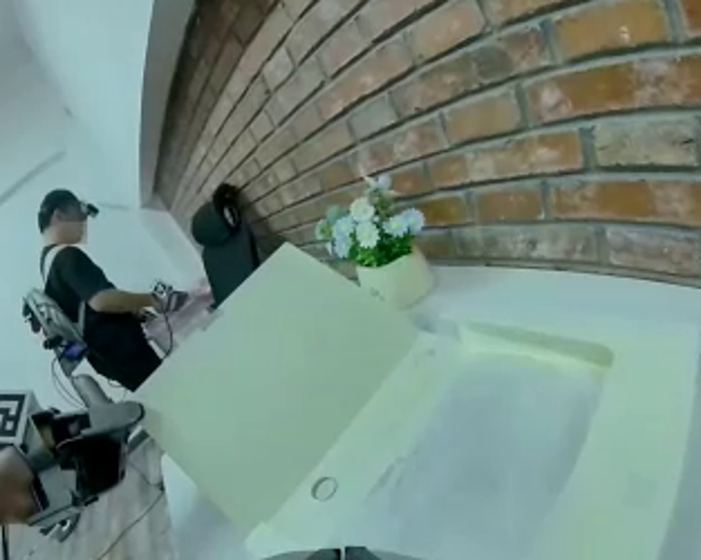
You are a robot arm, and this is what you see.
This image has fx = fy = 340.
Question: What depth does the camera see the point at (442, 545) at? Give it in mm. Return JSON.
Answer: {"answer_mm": 198}

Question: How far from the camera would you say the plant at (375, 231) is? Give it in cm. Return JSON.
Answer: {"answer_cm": 48.3}

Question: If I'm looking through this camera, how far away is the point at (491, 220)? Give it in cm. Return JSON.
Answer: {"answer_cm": 50.5}

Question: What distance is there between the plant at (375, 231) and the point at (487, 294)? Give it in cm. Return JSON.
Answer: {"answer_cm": 18.3}

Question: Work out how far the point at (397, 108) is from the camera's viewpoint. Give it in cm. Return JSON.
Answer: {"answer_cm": 52.7}

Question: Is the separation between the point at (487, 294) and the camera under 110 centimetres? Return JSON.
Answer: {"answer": true}

